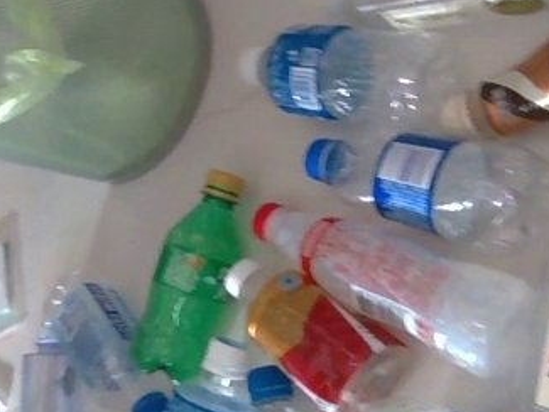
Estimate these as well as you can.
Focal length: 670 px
Operator: The green bottle located at (186, 303) should sit in the middle of the final image. Trimming is not allowed, only adding canvas: which side, left or right?
Robot: Left.
Operator: Which edge of the photo, right or left, is the green bottle located at (186, 303) farther from?
Robot: Right.
